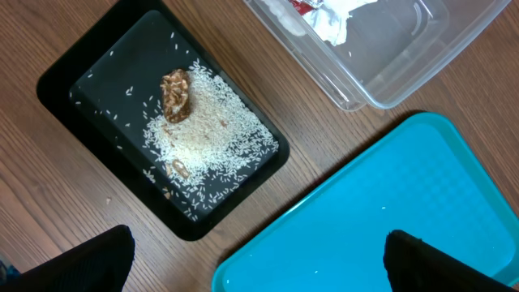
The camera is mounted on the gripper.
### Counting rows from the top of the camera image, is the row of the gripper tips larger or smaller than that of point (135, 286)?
smaller

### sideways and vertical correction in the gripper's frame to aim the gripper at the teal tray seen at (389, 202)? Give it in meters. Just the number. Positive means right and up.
(0.19, -0.17)

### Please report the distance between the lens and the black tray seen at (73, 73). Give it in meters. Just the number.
0.34

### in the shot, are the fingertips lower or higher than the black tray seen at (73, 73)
lower

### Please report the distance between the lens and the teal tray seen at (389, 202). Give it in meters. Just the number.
0.38

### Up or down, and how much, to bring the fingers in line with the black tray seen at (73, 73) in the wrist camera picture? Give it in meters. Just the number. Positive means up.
0.01

